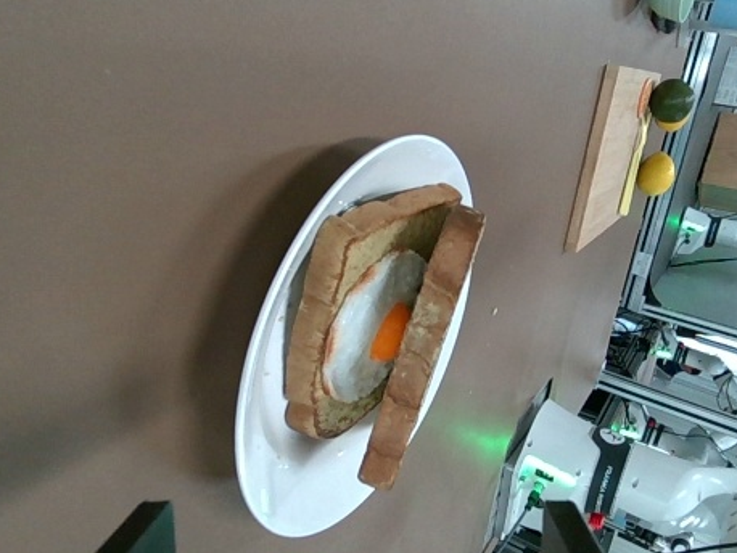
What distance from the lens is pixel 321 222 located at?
26.8cm

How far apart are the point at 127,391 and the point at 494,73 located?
340mm

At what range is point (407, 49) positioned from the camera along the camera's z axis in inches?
13.41

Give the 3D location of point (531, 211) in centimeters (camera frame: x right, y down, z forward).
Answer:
(16.7, -6.6, 62.8)

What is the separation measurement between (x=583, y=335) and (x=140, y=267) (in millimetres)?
1050

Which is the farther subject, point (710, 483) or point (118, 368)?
point (710, 483)

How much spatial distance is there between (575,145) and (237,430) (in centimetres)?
58.4

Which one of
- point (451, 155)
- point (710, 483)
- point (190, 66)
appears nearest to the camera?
point (190, 66)

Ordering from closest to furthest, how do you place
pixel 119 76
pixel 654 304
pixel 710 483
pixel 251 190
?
1. pixel 119 76
2. pixel 251 190
3. pixel 710 483
4. pixel 654 304

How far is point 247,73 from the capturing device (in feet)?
0.806

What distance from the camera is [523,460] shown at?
0.873m

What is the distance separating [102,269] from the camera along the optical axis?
215 millimetres

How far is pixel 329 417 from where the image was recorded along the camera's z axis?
33.6cm

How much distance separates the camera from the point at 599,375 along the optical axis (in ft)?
5.070

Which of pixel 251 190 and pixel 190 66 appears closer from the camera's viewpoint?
pixel 190 66

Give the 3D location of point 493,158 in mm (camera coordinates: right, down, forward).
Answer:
(101, -95, 497)

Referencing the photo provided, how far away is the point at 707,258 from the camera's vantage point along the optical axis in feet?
8.232

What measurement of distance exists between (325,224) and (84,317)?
0.339 feet

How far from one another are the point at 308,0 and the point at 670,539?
93.3 centimetres

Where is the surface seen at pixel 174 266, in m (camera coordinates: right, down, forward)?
(-0.074, -0.004, 0.242)

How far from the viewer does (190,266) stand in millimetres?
250

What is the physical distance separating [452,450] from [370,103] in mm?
417

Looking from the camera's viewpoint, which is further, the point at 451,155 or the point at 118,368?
the point at 451,155
